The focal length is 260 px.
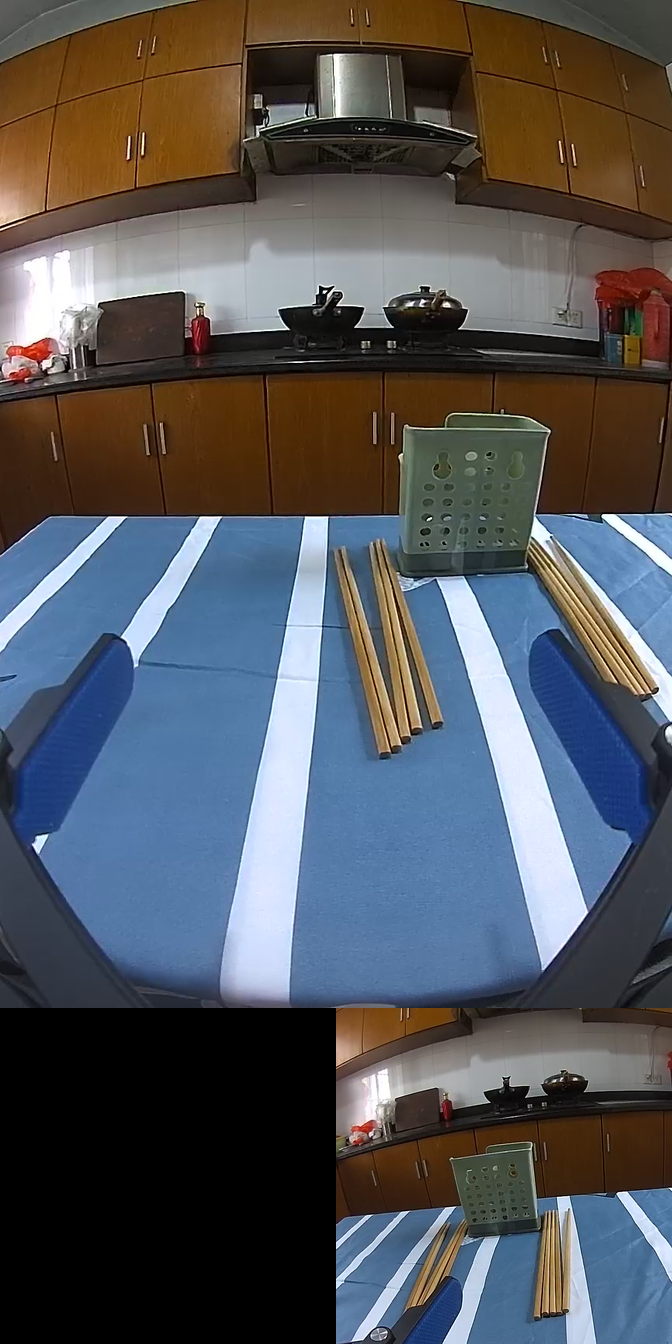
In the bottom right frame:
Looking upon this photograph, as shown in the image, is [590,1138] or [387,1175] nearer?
[590,1138]

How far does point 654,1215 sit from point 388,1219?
588mm

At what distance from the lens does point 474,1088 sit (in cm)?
200.7

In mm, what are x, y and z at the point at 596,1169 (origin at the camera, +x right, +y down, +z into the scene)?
(554, -46, 1515)

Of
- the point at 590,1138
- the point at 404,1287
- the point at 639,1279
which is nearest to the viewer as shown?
the point at 639,1279

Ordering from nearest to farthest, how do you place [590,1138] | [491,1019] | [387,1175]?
[590,1138] < [387,1175] < [491,1019]

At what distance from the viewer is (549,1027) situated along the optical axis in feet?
5.96

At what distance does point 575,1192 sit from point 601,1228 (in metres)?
1.20

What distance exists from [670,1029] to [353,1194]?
283.5cm

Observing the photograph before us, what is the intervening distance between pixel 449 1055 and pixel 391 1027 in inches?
22.21

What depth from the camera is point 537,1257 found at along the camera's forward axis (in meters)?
0.36

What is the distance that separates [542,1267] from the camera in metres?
0.32

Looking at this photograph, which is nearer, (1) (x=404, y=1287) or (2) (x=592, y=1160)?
(1) (x=404, y=1287)

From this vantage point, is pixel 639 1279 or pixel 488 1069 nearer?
pixel 639 1279

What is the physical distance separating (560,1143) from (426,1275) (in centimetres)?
127.0

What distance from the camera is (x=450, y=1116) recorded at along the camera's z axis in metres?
2.02

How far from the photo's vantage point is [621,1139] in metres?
1.45

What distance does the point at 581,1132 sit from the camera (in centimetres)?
146.5

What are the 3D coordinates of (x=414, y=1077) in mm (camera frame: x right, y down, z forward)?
(-789, -821, 2036)

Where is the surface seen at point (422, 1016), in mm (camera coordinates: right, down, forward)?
(-641, -1109, 1552)

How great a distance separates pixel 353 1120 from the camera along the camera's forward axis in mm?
2191

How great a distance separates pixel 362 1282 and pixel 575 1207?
41.8 centimetres

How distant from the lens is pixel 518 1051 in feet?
6.22
